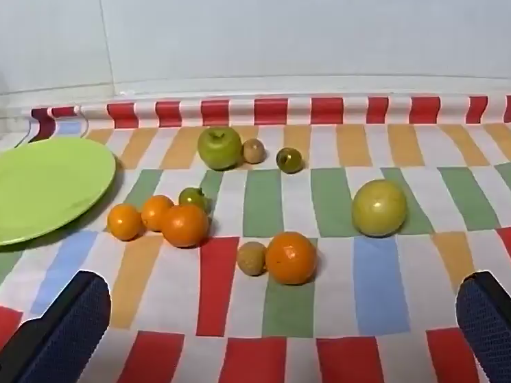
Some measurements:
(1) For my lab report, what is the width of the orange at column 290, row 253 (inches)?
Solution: 1.5 in
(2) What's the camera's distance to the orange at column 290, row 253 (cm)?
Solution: 31.0 cm
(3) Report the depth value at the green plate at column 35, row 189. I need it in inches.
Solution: 17.1 in
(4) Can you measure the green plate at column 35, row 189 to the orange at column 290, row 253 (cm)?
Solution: 32.3 cm
